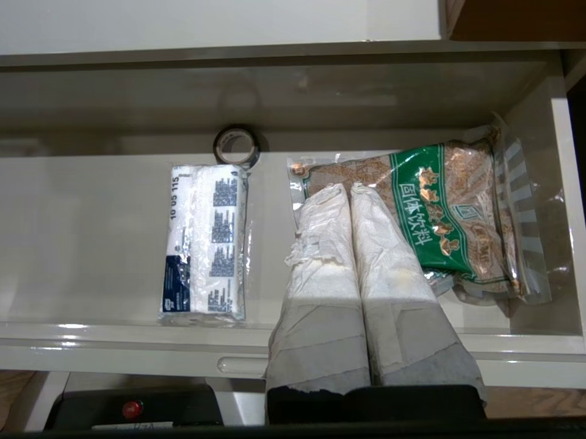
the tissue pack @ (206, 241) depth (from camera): 47.2 cm.
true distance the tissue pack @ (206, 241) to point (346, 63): 25.3 cm.
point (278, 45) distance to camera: 34.3 cm.
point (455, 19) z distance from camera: 30.2 cm.
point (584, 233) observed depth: 34.6 cm.
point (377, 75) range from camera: 38.5 cm.
